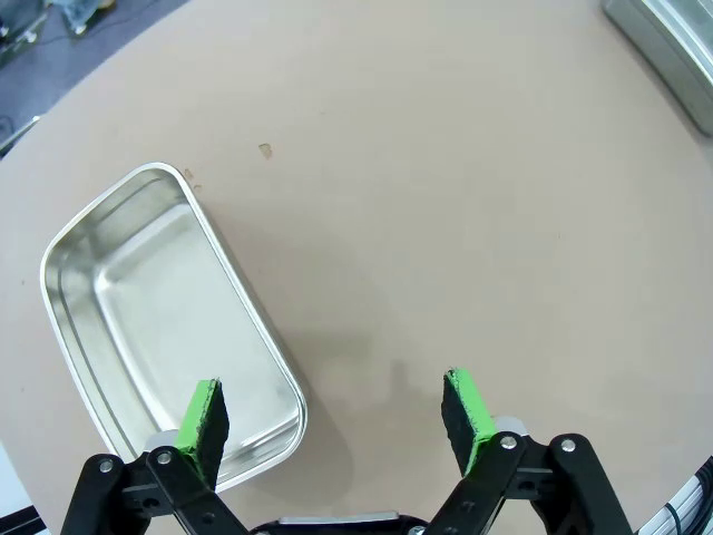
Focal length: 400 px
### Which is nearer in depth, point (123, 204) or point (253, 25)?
Point (123, 204) is nearer.

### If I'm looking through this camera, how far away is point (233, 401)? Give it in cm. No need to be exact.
Maybe 25 centimeters.

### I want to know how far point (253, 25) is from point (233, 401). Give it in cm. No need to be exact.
About 29 centimeters apart.

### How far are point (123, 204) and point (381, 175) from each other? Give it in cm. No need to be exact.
About 17 centimeters.

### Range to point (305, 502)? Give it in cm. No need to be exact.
Around 24 centimeters.

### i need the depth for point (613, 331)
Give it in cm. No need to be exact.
Depth: 24 centimeters.

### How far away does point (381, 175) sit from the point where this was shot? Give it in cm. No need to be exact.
The camera is 26 centimeters from point (381, 175).

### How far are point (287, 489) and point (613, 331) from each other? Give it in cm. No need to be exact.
The distance is about 25 centimeters.

